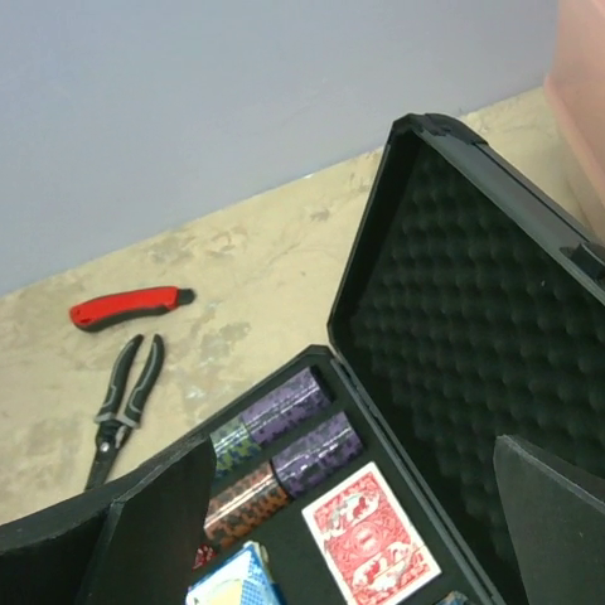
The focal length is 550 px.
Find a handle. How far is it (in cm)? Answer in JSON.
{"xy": [110, 309], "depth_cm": 63.0}
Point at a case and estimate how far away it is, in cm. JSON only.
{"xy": [507, 334], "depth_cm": 33.3}
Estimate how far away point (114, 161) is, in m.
0.60
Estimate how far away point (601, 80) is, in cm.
36.3
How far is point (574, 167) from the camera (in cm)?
46.9
